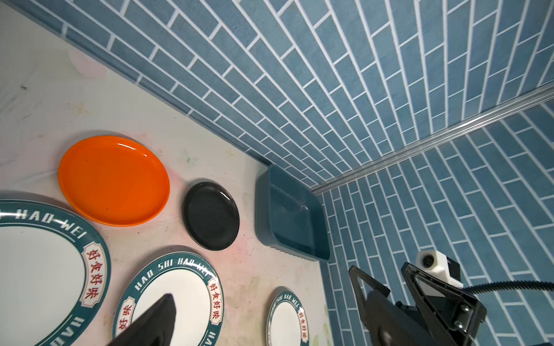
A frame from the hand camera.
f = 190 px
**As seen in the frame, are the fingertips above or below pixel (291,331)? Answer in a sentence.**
In the frame, the fingertips are above pixel (291,331).

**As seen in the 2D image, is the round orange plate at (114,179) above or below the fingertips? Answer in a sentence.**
The round orange plate at (114,179) appears above the fingertips in the 2D image.

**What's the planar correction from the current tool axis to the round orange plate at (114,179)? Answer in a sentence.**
In the gripper's own frame, pointing the fingers straight at the round orange plate at (114,179) calls for a shift of 26 cm left and 5 cm down.

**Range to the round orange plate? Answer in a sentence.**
Looking through the camera, the round orange plate is about 32 cm away.

